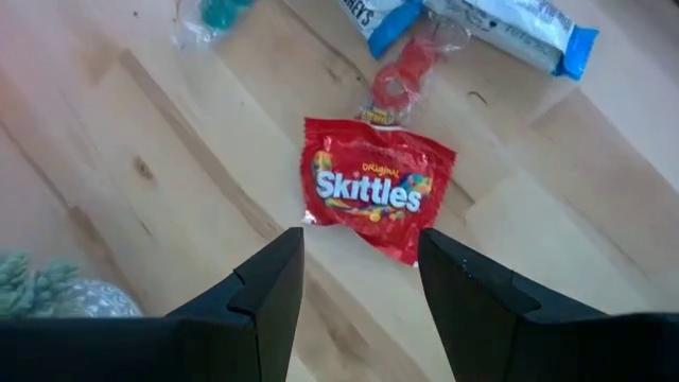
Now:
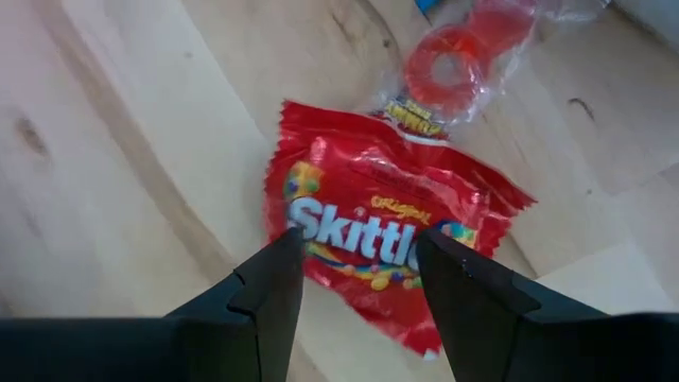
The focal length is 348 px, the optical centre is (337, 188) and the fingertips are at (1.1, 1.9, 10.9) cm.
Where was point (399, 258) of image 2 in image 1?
[384, 199]
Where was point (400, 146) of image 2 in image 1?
[373, 134]
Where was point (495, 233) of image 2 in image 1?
[443, 179]
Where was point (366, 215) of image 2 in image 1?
[360, 176]
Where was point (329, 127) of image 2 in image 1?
[332, 129]
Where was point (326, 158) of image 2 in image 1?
[332, 147]
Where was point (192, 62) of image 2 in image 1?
[244, 107]
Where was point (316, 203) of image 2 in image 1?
[330, 173]
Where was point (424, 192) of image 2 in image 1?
[392, 157]
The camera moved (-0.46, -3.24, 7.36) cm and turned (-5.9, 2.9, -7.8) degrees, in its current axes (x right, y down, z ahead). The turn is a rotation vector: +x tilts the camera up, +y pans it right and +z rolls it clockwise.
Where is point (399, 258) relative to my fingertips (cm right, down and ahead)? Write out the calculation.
Same point in image 1: (384, 199)
Lens distortion: small
With the camera's turn undone = (384, 199) rotated by (5.9, -2.9, 7.8) degrees = (367, 168)
Disparity in y = 168 - 258 = -90 px
Pixels from centre = 168 - 188 = -20 px
Depth = (focal length * move down - pixels from centre * move ahead) / disparity = (348 * (-3.24) - (-20) * 7.36) / (-90) = (-1127.52 - (-147.2)) / (-90) = -980.32 / (-90) = 10.9 cm
Right of the camera = (x - centre x) * depth / focal length = (399 - 337) * 10.9 / 348 = 1.9 cm
Down from the camera = (y - centre y) * depth / focal length = (258 - 188) * 10.9 / 348 = 2.2 cm
From the fingertips = (right, down, depth) - fingertips = (1.9, 2.2, 10.9) - (1.1, 1.9, 10.9) = (0.8, 0.3, 0.0) cm
If I closed now, would that point be between the fingertips? yes
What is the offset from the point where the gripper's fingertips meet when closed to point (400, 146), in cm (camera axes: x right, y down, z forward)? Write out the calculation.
Same point in image 1: (373, 134)
Lens distortion: small
With the camera's turn undone = (373, 134) rotated by (5.9, -2.9, 7.8) degrees = (365, 101)
Disparity in y = 101 - 146 = -45 px
Pixels from centre = 101 - 188 = -87 px
Depth = (focal length * move down - pixels from centre * move ahead) / disparity = (348 * (-3.24) - (-87) * 7.36) / (-45) = (-1127.52 - (-640.32)) / (-45) = -487.2 / (-45) = 10.8 cm
Right of the camera = (x - centre x) * depth / focal length = (400 - 337) * 10.8 / 348 = 2.0 cm
Down from the camera = (y - centre y) * depth / focal length = (146 - 188) * 10.8 / 348 = -1.3 cm
From the fingertips = (right, down, depth) - fingertips = (2.0, -1.3, 10.8) - (1.1, 1.9, 10.9) = (0.9, -3.2, -0.1) cm
If I closed now, would that point be between the fingertips? no
